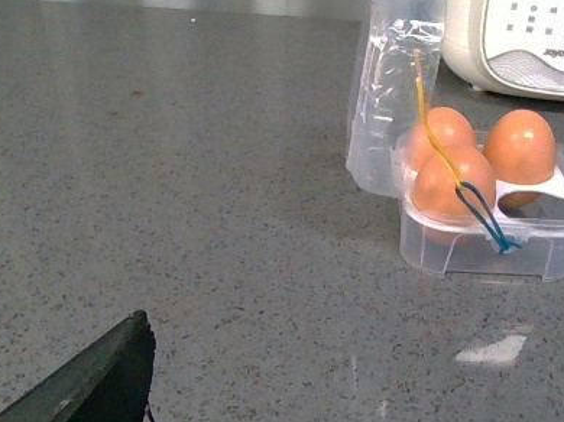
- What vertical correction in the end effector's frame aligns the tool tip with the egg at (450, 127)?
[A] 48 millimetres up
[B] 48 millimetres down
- B
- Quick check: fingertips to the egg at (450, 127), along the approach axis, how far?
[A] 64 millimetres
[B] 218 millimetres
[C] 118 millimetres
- B
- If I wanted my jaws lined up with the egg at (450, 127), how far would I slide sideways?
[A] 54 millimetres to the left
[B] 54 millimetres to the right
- B
